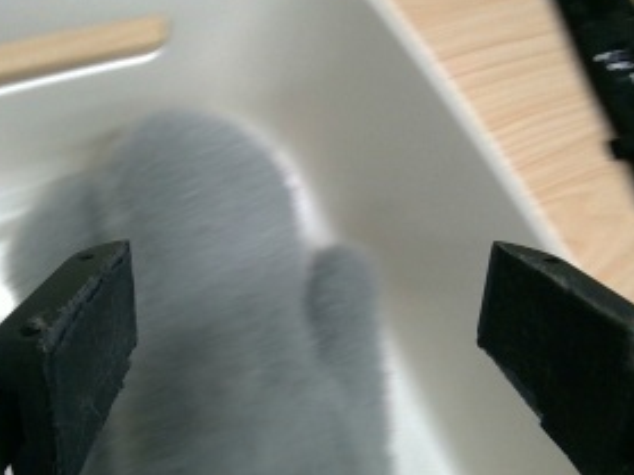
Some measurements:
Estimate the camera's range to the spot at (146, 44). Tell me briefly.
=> Estimated at 24.2cm.
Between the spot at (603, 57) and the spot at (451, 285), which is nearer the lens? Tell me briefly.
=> Closer: the spot at (451, 285)
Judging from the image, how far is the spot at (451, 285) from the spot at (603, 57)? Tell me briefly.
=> Around 24.2cm, point to point.
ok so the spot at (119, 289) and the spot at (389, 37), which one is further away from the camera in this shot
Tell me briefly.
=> The spot at (389, 37) lies farther out.
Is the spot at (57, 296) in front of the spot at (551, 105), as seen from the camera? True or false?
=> true
